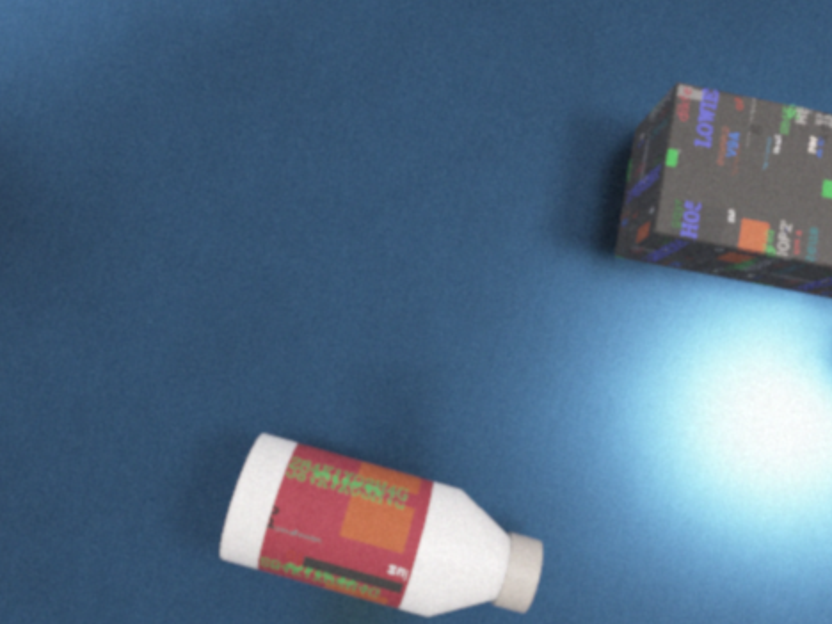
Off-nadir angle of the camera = 6 degrees
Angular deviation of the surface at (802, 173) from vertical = 90 degrees
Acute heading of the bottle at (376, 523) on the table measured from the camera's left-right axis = 16 degrees
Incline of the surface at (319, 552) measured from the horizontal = 20 degrees
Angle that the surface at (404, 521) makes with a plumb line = 66 degrees
